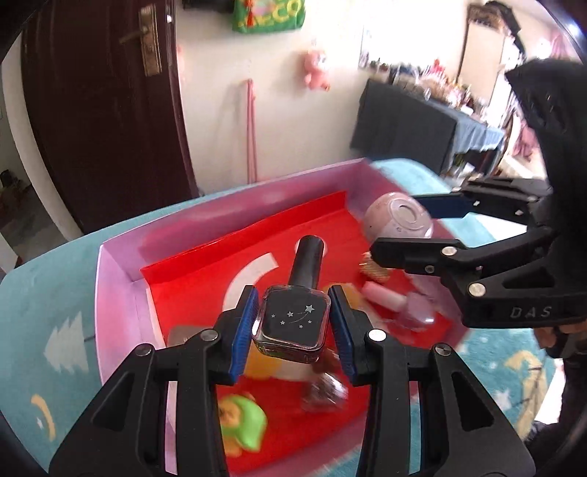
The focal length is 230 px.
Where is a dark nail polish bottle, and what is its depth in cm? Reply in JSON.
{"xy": [292, 318], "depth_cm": 9.9}
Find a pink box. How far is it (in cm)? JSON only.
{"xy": [123, 317], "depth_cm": 15.0}
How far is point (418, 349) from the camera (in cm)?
7.0
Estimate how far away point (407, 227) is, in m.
0.12
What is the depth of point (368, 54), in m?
1.00
